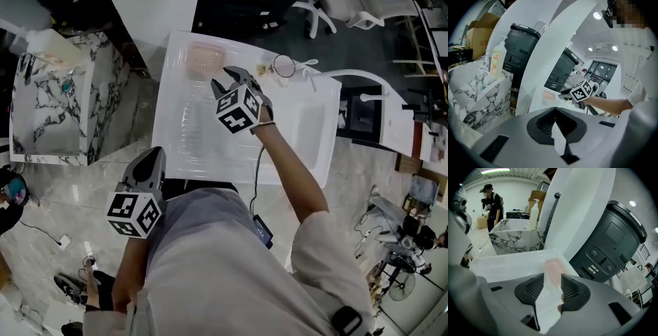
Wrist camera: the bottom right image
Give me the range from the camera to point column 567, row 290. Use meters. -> 0.079
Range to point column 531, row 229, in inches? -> 18.1
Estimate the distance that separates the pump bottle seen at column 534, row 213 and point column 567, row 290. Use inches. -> 21.4
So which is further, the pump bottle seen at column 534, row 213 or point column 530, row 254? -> pump bottle seen at column 534, row 213
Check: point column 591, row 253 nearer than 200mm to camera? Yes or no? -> no
